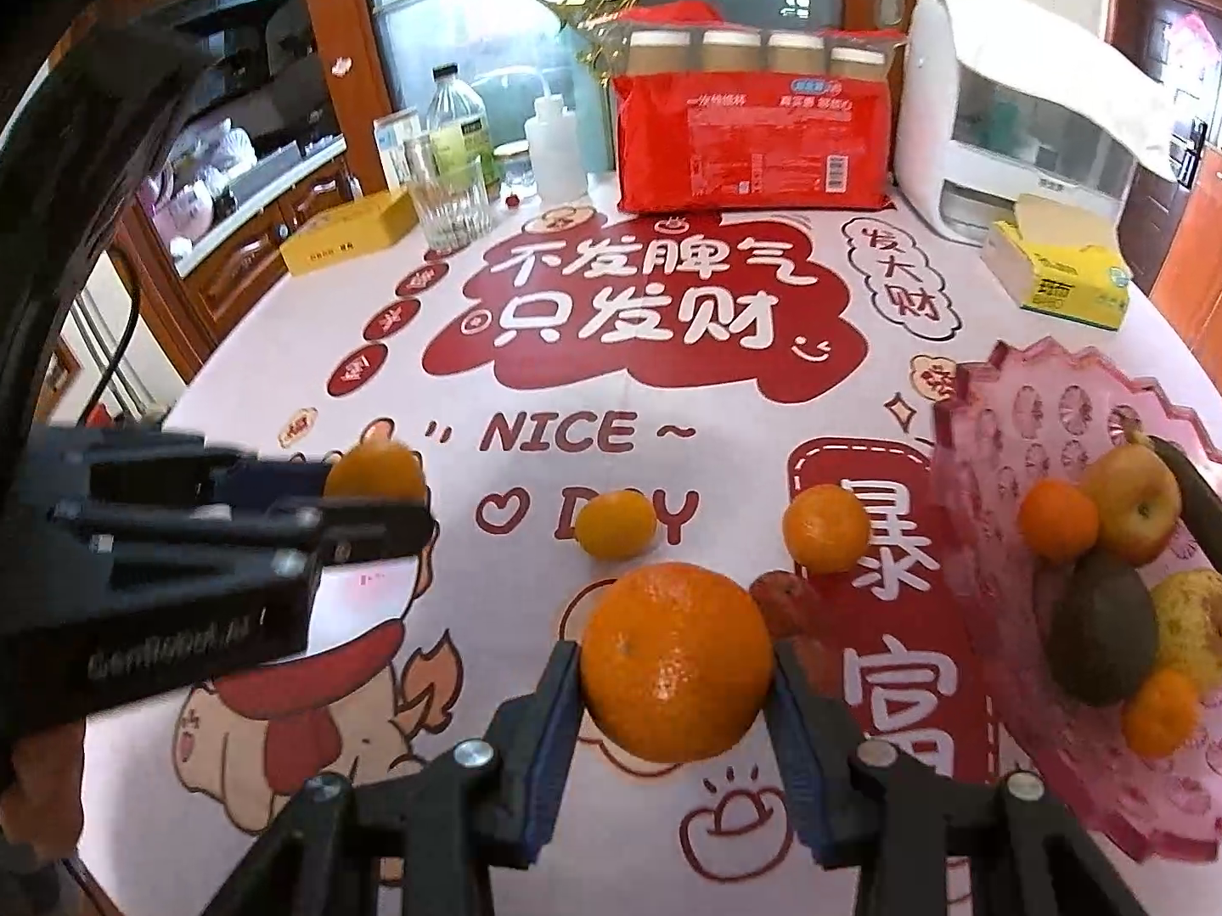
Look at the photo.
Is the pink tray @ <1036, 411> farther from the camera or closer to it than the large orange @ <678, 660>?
farther
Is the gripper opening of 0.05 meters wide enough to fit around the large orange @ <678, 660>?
yep
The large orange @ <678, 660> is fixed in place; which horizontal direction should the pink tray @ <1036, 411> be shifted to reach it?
left
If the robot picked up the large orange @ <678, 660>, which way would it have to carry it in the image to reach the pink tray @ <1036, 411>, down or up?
up
